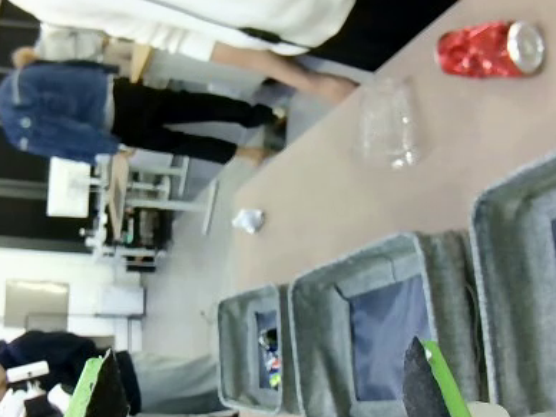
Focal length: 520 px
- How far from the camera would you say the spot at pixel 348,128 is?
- 82.9 cm.
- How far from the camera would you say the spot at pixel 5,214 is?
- 540.6 cm.
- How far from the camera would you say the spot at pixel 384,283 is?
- 69.4 cm.
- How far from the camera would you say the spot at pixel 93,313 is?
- 545.4 cm.
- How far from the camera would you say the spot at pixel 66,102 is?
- 212.5 cm.
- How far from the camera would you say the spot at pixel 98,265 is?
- 564.2 cm.
